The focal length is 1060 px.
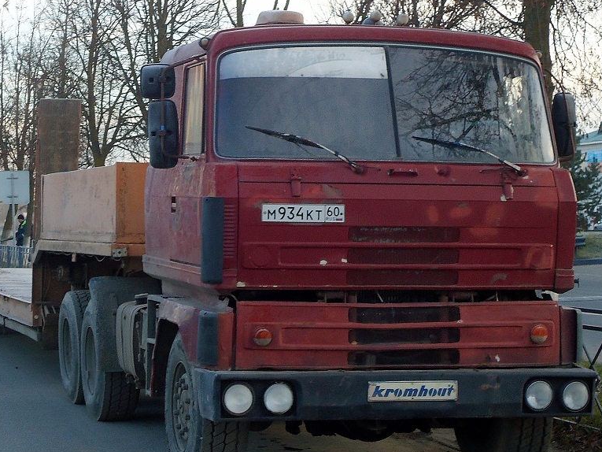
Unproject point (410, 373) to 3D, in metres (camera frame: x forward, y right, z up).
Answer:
(5.83, 0.60, -0.81)

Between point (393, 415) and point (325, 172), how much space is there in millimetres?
1383

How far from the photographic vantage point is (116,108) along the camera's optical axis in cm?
2793

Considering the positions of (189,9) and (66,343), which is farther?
(189,9)

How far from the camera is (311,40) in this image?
6.21 metres

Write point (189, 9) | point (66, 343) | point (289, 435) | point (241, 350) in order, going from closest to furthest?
point (241, 350) → point (289, 435) → point (66, 343) → point (189, 9)

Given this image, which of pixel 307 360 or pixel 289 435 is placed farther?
pixel 289 435

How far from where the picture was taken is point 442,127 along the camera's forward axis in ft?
20.3

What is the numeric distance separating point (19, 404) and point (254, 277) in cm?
479

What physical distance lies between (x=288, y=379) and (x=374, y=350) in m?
0.52

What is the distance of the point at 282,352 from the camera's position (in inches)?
228

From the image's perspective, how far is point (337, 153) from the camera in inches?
234

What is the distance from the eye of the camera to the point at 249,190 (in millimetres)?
5777

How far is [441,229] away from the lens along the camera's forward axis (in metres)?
5.97

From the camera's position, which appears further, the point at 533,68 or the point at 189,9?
the point at 189,9

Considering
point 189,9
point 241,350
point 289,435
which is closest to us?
point 241,350

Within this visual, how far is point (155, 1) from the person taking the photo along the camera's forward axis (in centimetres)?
2405

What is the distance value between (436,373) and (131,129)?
2265cm

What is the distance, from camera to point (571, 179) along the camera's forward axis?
6.35 m

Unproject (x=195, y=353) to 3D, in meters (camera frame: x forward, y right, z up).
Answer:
(5.86, -0.58, -0.70)

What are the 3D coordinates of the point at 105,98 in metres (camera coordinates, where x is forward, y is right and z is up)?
(28.03, -5.19, 3.36)

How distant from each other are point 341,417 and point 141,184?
340cm

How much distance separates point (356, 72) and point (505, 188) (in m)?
1.09
